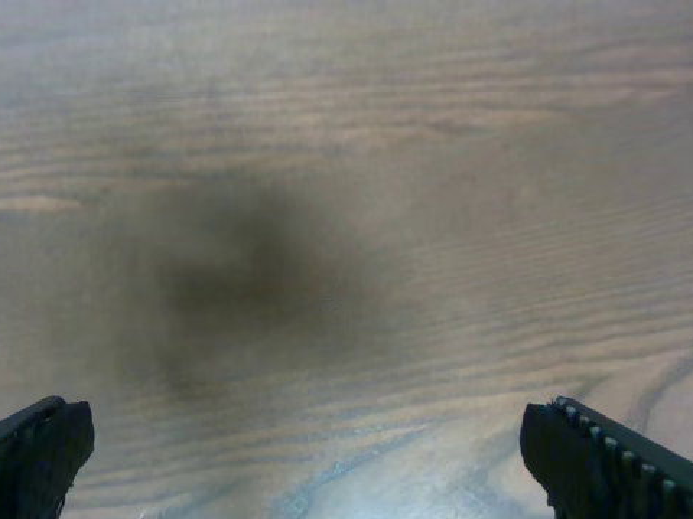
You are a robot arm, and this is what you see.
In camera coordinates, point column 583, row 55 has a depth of 37.9 centimetres.
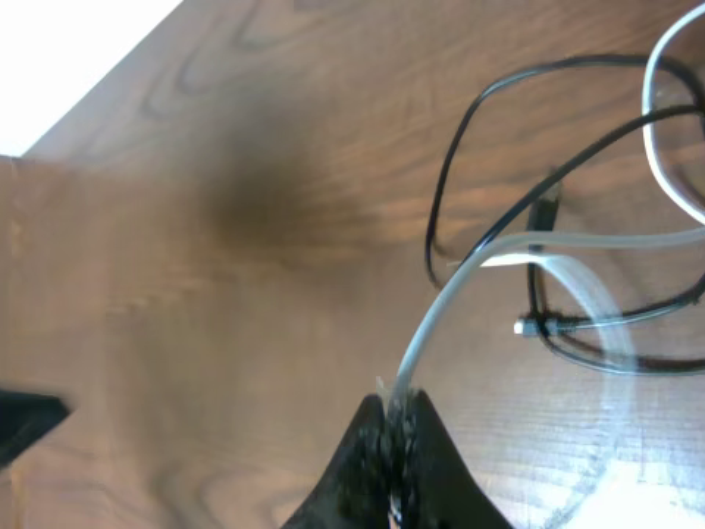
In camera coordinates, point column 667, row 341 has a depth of 23.5 centimetres.
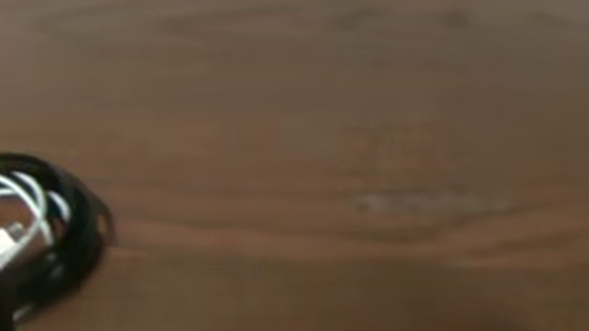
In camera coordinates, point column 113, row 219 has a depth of 35.4 centimetres.
